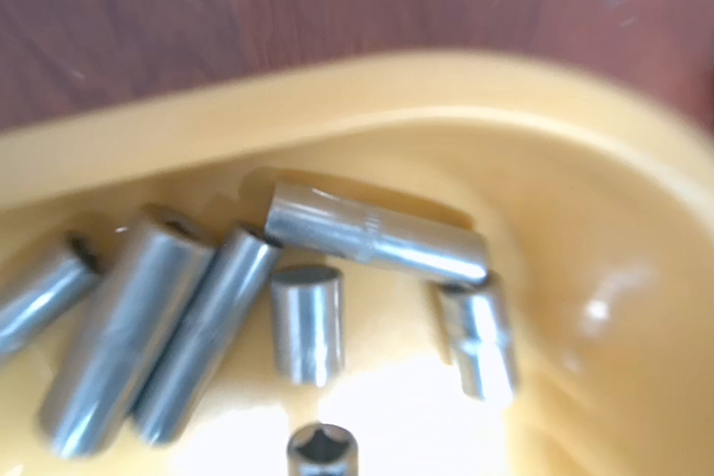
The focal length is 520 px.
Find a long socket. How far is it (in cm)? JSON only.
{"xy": [136, 306], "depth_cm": 10.5}
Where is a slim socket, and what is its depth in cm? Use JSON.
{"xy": [321, 222], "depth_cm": 11.1}
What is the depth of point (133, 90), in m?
0.113
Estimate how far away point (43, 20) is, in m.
0.108
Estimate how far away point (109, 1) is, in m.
0.108
